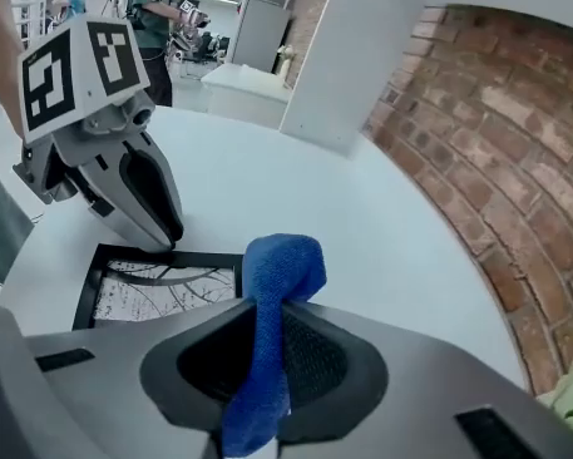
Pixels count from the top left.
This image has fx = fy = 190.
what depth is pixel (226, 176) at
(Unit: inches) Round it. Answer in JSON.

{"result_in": 11}

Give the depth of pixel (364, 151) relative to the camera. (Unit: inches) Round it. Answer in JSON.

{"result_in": 19}

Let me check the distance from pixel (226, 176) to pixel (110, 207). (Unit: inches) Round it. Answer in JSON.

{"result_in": 8}

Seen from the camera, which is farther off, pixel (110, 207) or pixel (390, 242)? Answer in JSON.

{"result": "pixel (390, 242)"}

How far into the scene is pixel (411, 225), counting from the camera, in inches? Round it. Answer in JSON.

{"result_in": 14}

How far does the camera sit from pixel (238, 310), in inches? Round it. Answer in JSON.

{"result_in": 4}

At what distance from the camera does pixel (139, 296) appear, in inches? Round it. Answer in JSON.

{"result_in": 5}

